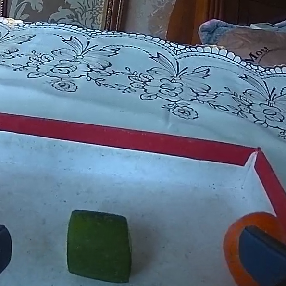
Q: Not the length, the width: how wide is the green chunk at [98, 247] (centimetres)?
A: Close to 3.0 cm.
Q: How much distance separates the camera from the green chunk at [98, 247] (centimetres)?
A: 15.5 cm, roughly.
